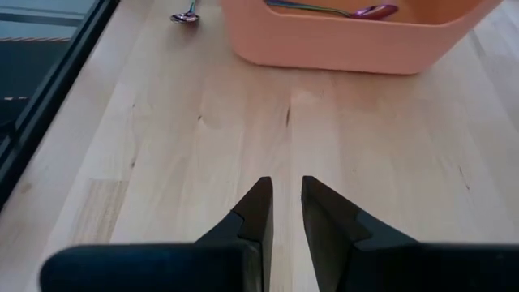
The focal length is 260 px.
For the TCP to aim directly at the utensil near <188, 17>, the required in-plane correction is 98 mm left and 90 mm up.
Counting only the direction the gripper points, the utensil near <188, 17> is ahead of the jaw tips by 267 mm.
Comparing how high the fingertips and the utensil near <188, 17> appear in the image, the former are lower.
